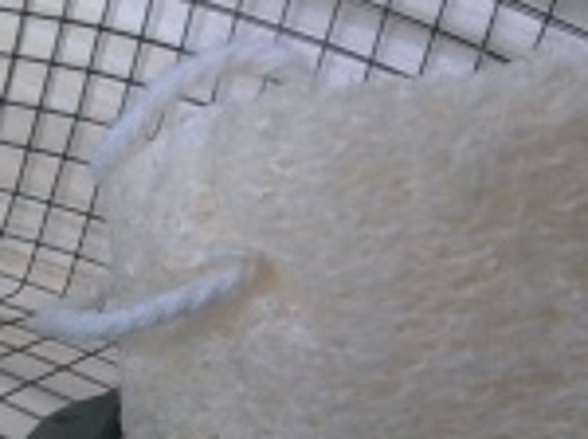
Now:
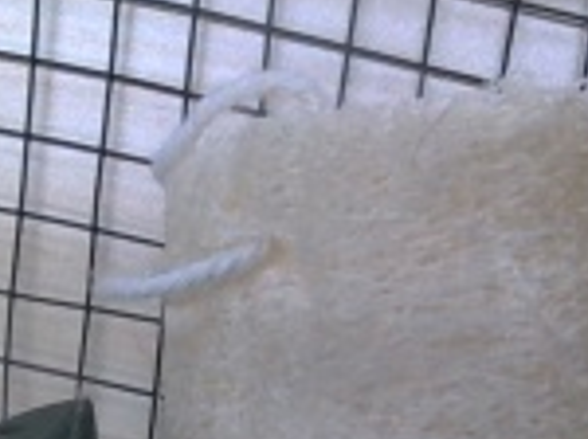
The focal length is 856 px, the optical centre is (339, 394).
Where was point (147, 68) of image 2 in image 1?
hidden
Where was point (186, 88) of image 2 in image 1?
hidden
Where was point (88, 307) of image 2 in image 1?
hidden
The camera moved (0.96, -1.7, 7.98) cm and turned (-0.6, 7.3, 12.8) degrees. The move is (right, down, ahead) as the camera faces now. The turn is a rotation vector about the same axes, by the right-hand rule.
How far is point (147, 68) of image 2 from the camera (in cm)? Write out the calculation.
Same point in image 1: hidden, so can't triangulate
Estimated depth: about 14.0 cm
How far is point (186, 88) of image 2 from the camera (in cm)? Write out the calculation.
Same point in image 1: hidden, so can't triangulate
Estimated depth: about 13.9 cm
